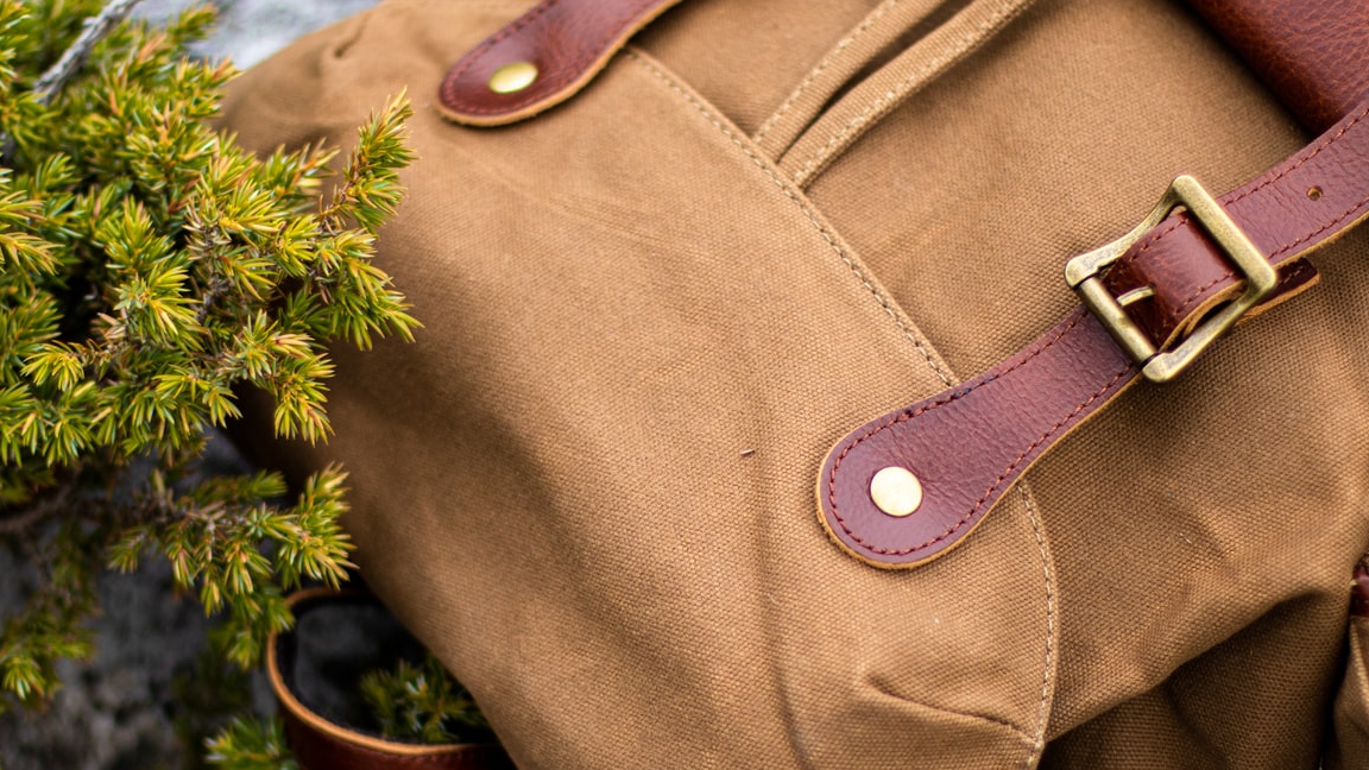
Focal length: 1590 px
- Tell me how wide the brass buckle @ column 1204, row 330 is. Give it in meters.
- Around 0.04 m
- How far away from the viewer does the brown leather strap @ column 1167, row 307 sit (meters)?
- Around 0.35 m
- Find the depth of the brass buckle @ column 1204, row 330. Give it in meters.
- Around 0.36 m
